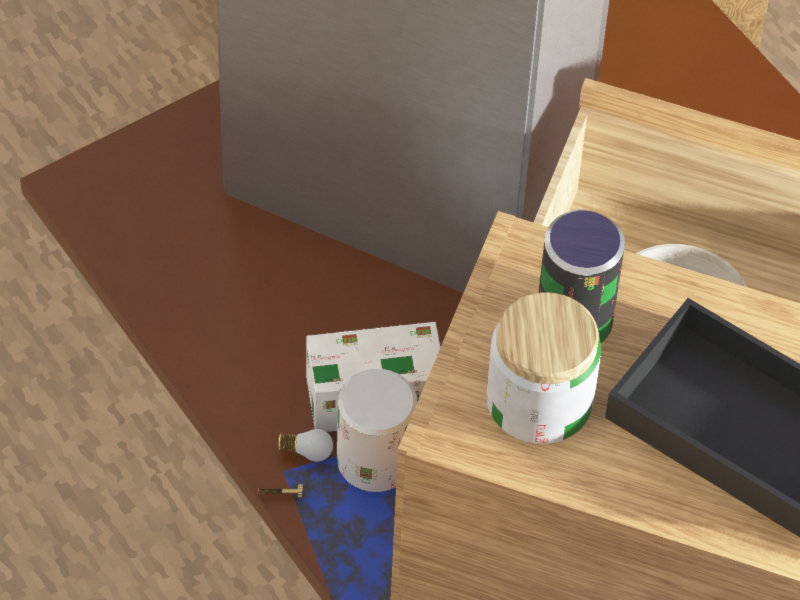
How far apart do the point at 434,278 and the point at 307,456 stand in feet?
0.822

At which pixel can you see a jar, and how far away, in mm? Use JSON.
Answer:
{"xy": [543, 368], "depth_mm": 2347}

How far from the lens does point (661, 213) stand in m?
2.763

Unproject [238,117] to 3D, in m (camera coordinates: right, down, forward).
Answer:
(-0.159, -0.179, 2.875)

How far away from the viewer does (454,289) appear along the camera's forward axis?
293.2cm

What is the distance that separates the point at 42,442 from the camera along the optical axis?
12.803ft

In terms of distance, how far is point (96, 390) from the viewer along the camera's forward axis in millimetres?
3951

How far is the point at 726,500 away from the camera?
240.3 centimetres

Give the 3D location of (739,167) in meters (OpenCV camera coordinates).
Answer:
(0.310, -0.121, 2.668)

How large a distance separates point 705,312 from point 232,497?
1.500 metres

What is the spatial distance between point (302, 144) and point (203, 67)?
1437mm

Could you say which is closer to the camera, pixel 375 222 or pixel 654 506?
pixel 654 506

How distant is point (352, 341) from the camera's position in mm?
2806

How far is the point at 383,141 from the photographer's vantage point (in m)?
2.793

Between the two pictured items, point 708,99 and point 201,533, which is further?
point 201,533

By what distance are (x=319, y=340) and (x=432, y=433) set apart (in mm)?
394

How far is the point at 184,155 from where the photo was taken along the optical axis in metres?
3.018

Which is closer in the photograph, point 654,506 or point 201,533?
point 654,506
